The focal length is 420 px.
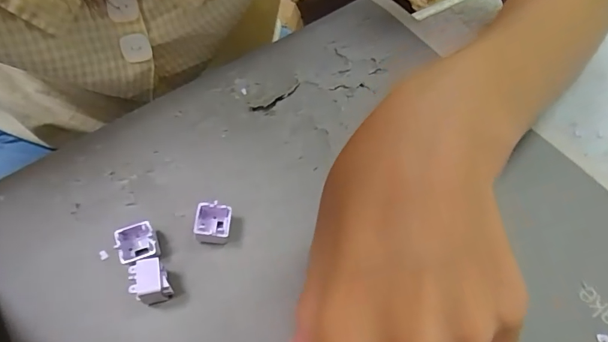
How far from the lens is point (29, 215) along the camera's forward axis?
26.8 cm

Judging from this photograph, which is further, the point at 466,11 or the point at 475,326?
the point at 466,11

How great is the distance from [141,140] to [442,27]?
0.852 feet

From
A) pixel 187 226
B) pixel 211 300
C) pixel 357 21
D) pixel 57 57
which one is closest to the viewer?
pixel 211 300

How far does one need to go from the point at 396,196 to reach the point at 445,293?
3.3 centimetres

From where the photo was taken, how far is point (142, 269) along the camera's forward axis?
0.221 metres

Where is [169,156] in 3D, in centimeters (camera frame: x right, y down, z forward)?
(-9.3, -1.0, 28.6)

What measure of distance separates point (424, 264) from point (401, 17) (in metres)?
0.283

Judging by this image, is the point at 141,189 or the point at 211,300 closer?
the point at 211,300

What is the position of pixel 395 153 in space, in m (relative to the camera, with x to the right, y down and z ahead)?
(0.031, -0.006, 0.143)

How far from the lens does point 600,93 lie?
0.299 meters

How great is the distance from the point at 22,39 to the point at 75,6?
0.039 metres

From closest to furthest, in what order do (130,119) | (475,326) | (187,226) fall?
(475,326)
(187,226)
(130,119)

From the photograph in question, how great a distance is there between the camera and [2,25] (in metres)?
0.255

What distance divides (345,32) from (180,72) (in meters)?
0.149

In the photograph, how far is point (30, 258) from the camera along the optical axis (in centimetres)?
24.9

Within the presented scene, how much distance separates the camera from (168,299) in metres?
0.233

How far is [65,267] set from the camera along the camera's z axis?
0.806 feet

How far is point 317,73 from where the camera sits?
32.3 cm

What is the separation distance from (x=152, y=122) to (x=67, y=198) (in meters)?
0.079

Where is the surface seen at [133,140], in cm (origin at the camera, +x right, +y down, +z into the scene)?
(-12.3, -2.2, 30.1)

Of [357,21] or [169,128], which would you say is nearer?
[169,128]

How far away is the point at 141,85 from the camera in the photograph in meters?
0.345
